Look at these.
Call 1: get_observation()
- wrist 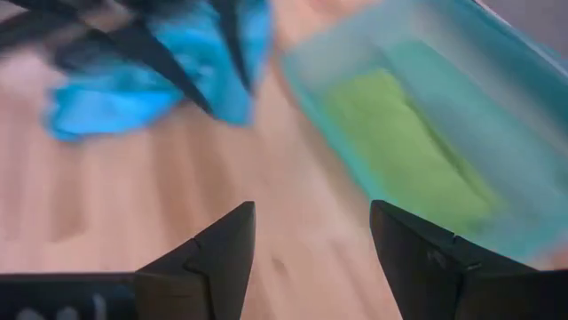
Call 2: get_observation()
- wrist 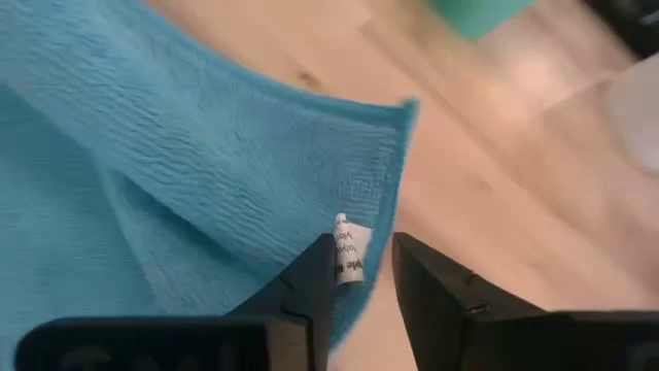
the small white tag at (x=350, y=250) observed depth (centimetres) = 11
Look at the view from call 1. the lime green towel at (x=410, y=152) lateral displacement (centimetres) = right 10
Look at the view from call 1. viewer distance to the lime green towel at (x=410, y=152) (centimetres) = 24
